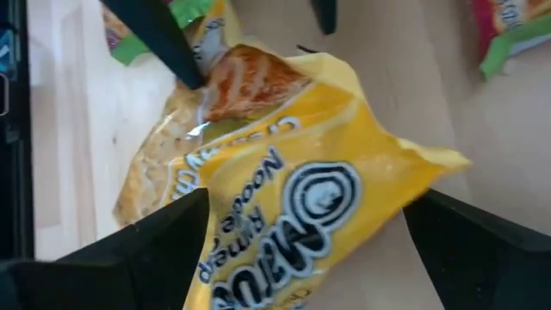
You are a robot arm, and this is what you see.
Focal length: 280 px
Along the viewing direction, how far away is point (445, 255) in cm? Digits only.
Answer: 8.3
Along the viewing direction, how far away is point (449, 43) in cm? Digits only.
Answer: 10.7
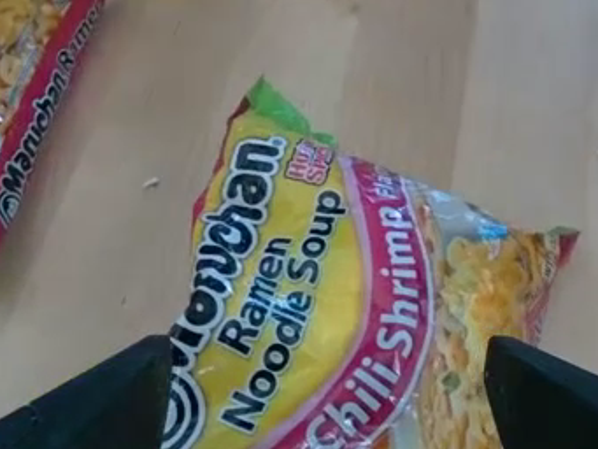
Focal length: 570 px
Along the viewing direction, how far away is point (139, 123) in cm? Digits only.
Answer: 23.0
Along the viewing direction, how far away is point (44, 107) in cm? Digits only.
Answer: 21.1
